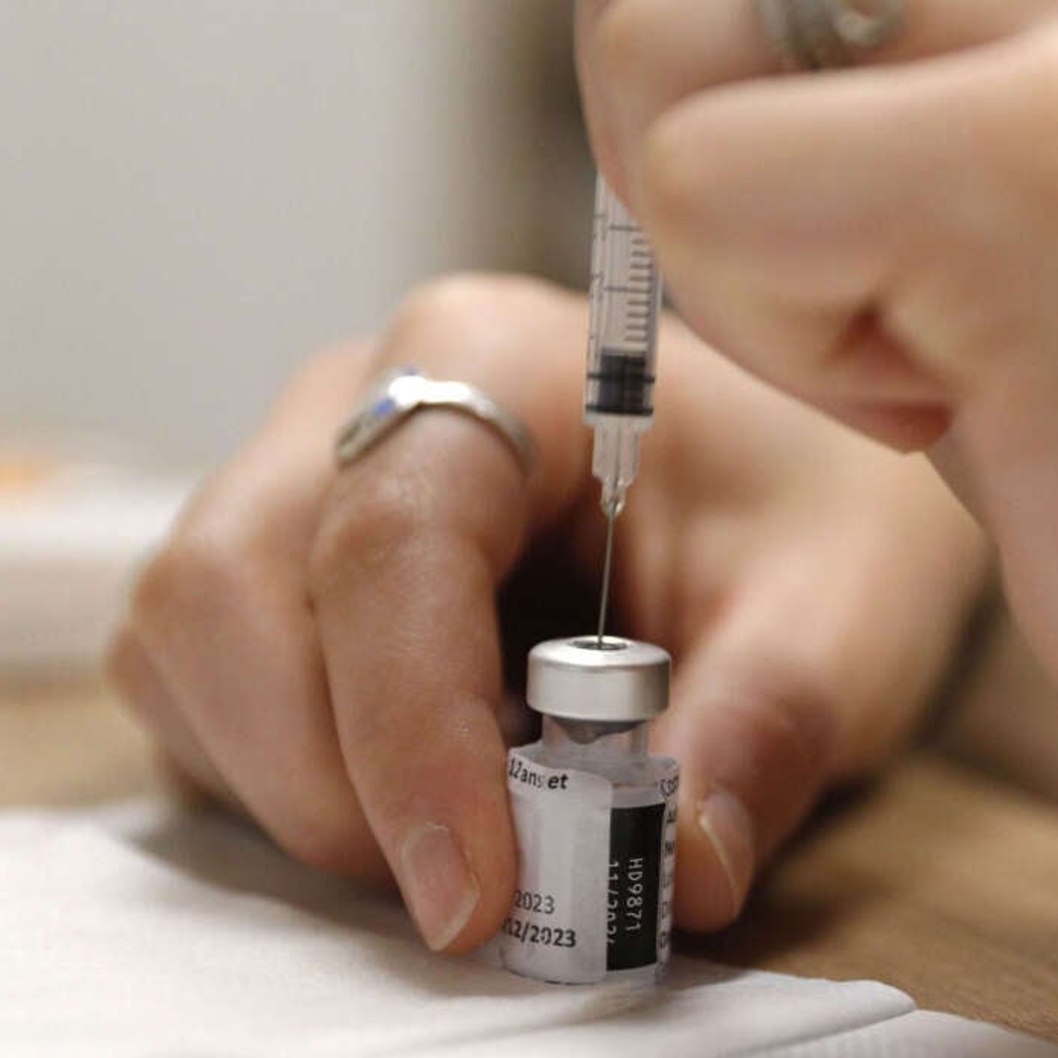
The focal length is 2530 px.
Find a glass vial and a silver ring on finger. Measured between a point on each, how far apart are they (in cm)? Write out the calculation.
Glass vial: pixel (592, 818), depth ≈ 23.4 cm
Silver ring on finger: pixel (420, 396), depth ≈ 28.0 cm
Difference across the image ≈ 4.9 cm
Depth difference = 28.0 − 23.4 = 4.6 cm
Straight-line distance = √(difference across the image² + depth difference²) = √(4.9² + 4.6²) = 6.7 cm
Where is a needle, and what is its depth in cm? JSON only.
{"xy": [606, 574], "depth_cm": 25.7}
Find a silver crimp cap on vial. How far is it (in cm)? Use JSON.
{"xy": [597, 679], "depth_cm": 23.5}
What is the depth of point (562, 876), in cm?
23.7
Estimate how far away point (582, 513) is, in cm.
30.1
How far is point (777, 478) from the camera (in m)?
0.311
